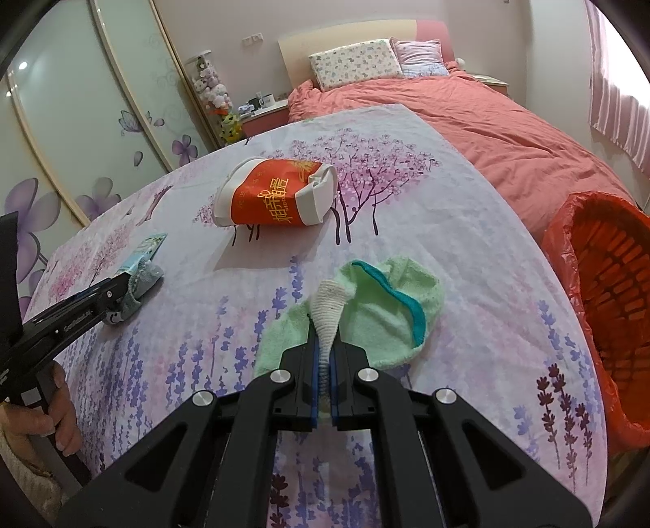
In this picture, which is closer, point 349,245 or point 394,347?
point 394,347

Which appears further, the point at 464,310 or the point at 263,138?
the point at 263,138

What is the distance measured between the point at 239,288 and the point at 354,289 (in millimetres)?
87

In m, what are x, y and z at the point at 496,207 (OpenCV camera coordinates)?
(0.132, -0.044, 0.156)

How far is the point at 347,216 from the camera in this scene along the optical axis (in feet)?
0.620

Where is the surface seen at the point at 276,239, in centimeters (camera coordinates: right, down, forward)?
(-3.8, -2.1, 19.3)

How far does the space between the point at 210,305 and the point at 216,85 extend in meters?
2.151

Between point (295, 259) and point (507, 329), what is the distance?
142mm

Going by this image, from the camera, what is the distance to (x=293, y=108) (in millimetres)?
1360

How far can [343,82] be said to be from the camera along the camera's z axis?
1.470 m

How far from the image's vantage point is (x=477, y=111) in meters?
0.883

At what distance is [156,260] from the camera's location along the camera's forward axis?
22.2cm

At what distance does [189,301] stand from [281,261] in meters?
0.080

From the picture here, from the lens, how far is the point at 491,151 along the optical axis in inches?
25.09

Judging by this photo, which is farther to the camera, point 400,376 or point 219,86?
point 219,86

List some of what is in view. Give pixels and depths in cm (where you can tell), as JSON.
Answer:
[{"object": "red bag", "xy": [609, 293]}, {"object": "white ribbed sock", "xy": [329, 313], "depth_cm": 10.9}, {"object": "light green sock", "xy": [366, 317], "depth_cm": 12.3}]

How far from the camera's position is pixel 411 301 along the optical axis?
12.0 cm

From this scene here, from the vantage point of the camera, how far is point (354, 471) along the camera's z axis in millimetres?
84
